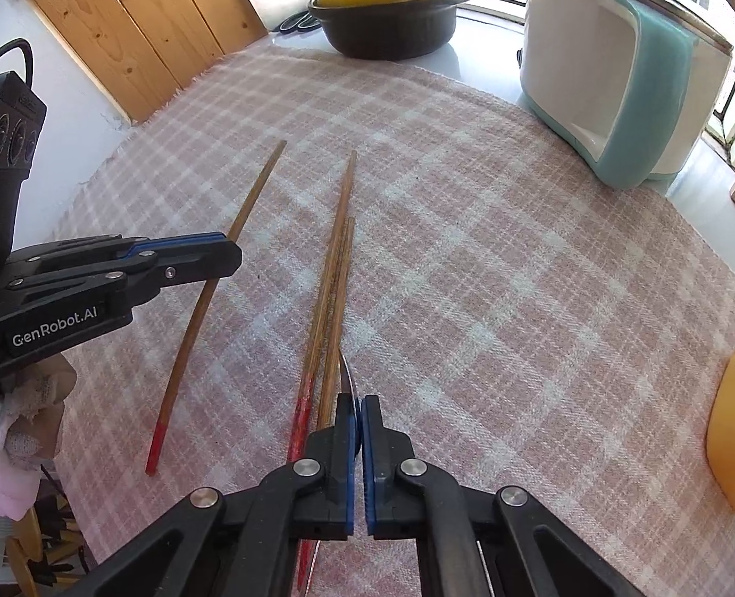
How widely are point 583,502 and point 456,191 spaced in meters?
0.197

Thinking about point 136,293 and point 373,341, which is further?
point 373,341

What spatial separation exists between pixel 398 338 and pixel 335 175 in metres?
0.127

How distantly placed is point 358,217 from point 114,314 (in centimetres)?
15.2

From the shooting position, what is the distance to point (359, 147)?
0.750 ft

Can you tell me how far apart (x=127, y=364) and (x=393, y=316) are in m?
0.202

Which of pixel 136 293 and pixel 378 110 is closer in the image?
pixel 136 293

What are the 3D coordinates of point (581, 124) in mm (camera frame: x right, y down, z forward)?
(150, -123, 169)

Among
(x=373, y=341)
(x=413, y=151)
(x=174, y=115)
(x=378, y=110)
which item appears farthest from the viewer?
(x=174, y=115)

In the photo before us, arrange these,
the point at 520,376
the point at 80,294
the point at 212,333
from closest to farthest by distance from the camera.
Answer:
the point at 80,294 → the point at 520,376 → the point at 212,333

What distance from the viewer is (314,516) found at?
0.063 metres

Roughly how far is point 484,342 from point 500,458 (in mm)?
59

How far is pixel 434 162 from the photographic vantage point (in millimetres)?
209

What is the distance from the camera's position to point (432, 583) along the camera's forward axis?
0.043 m

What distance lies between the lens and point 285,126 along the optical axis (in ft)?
0.852

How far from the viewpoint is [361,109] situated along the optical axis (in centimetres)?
24.9

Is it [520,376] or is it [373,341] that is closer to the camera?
[520,376]

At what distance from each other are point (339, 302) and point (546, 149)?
189mm

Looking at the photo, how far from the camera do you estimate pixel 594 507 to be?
0.112 meters

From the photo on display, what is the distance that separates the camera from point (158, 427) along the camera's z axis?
165mm

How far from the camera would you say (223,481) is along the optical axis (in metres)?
0.154

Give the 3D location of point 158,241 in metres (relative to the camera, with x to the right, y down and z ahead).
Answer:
(-0.099, -0.029, 0.133)

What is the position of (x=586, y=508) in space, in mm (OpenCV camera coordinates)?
(115, 105, 114)
